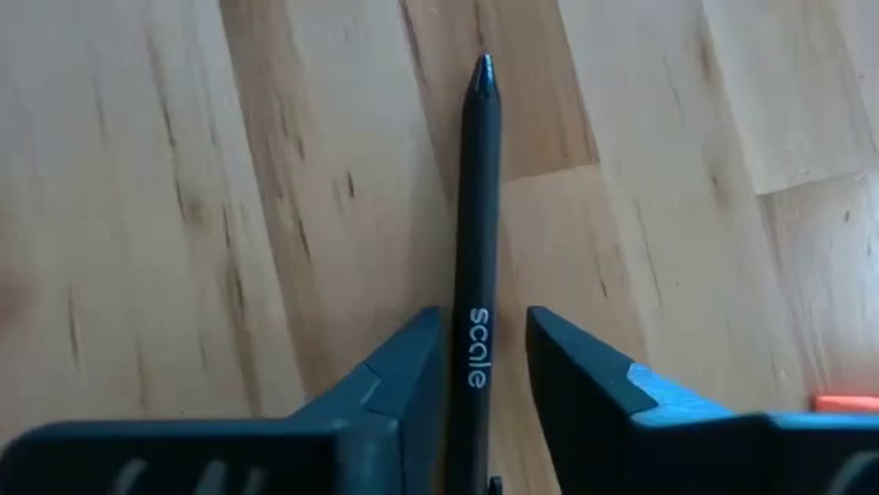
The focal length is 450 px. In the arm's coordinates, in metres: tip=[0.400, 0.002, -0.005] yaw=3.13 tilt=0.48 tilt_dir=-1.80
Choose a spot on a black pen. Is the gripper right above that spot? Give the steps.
Black pen: at (473, 261)
Spot straight below the gripper: (490, 323)
Error right in the image ≈ -0.005 m
Error up in the image ≈ 0.014 m
Image right, in the arm's axes = (cos(yaw), sin(yaw)) = (cos(3.13), sin(3.13)) = (-1.000, 0.012)
Image up, in the arm's axes = (-sin(yaw), cos(yaw)) = (-0.012, -1.000)
Move = error right · image right + error up · image up = -0.005 · (-1.000, 0.012) + 0.014 · (-0.012, -1.000) = (0.005, -0.014) m
Goal = tip + move = (0.400, 0.002) + (0.005, -0.014) = (0.405, -0.012) m
Distance to move = √(0.005² + (-0.014)²) = 0.015 m
Lined up (within 0.02 m)? 0.015 < 0.02, so yes
